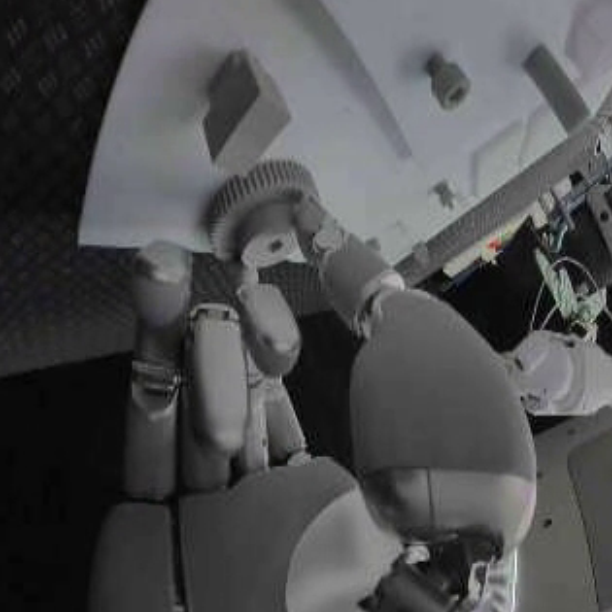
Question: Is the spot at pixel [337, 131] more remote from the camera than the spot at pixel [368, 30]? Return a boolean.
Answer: True

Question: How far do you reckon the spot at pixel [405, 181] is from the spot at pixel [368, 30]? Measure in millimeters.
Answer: About 126 millimeters

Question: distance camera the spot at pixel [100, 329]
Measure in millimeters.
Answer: About 150 millimeters

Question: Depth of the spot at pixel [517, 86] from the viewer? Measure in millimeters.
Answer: About 102 millimeters

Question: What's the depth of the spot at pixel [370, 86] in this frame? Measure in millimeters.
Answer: About 93 millimeters

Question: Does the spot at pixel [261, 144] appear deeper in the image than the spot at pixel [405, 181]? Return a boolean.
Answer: False

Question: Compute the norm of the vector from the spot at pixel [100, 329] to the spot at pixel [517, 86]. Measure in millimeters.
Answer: About 294 millimeters

